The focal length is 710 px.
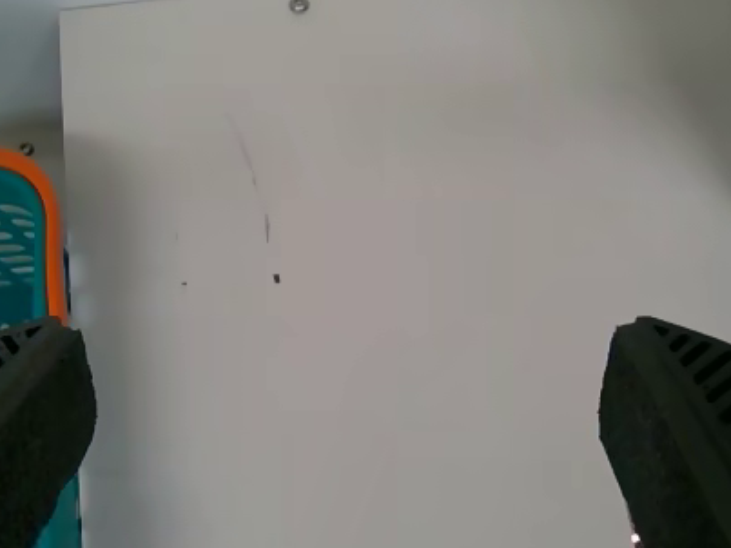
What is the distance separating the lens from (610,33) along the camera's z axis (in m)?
0.53

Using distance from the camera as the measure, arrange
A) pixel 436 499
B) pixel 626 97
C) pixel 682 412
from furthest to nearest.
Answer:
pixel 626 97 > pixel 436 499 > pixel 682 412

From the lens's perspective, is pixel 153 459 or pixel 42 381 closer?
pixel 42 381

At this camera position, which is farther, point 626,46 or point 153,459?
point 626,46

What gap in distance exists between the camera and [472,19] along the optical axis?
1.731 feet

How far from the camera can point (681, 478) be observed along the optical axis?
0.08 m

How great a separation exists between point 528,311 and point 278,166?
19.4 cm

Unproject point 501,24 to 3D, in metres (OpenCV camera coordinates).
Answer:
(0.102, -0.187, 0.527)

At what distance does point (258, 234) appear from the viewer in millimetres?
470

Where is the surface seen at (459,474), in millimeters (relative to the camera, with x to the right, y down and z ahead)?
(56, 120, 420)

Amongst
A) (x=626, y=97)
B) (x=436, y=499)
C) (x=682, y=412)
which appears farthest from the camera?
(x=626, y=97)

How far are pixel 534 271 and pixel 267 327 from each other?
0.580 ft

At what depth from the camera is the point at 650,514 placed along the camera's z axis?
0.305ft

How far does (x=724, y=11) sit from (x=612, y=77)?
0.372 feet

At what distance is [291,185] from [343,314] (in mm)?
97

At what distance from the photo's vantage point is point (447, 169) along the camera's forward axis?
48.7cm

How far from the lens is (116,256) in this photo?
46.5 cm

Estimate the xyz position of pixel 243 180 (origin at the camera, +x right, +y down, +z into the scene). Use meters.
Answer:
(-0.082, -0.063, 0.483)

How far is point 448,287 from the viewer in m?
0.46

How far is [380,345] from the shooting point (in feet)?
1.46

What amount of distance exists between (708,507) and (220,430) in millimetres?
380

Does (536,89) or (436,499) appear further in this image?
(536,89)

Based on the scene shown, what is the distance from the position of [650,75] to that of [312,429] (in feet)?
1.15
